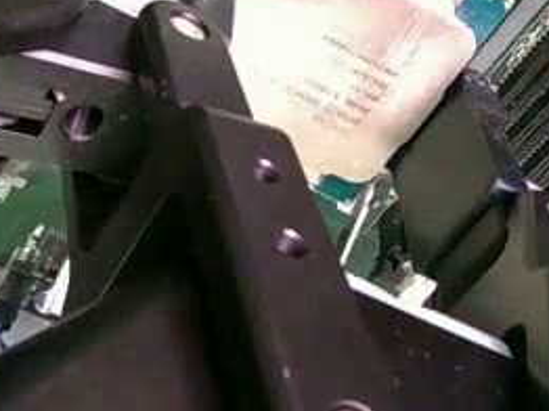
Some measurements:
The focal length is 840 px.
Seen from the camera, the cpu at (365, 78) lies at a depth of 144 mm.
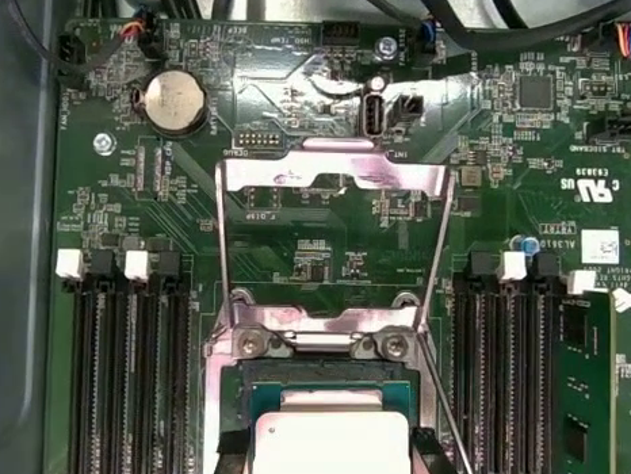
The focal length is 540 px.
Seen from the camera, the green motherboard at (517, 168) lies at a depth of 185 mm.
